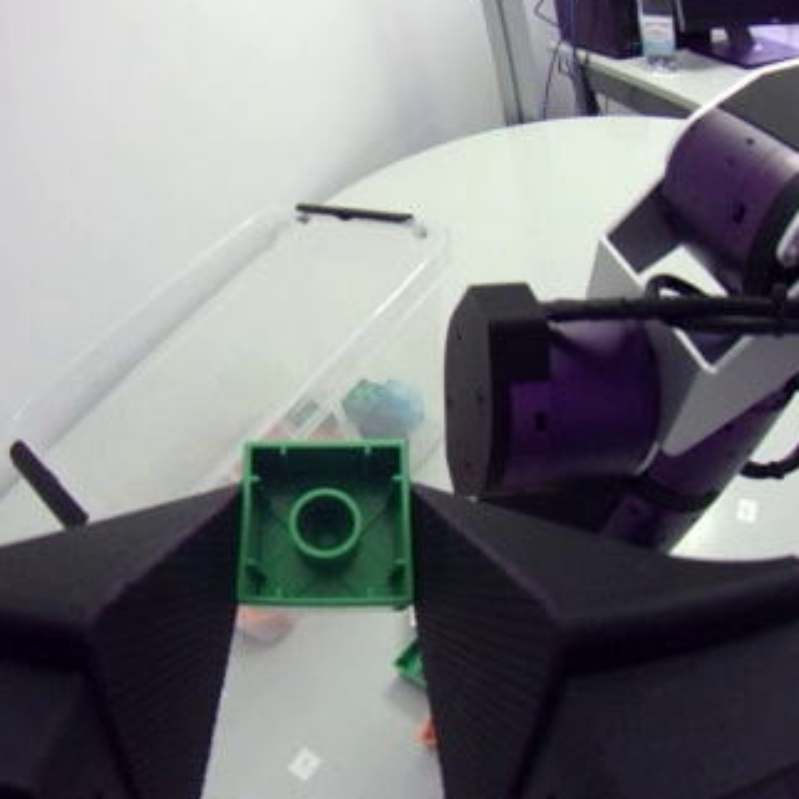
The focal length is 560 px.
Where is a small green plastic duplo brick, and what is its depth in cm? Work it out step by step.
Pixel: (311, 475)
Endpoints: (325, 442), (325, 604)
Apparent span = 604 - 442 = 162 px
Real span ≈ 3.1 cm
Depth = focal length × real span / apparent span = 560 × 3.1 / 162 = 10.7 cm
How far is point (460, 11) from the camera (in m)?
1.086
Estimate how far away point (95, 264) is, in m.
0.618
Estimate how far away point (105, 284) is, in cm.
63.3
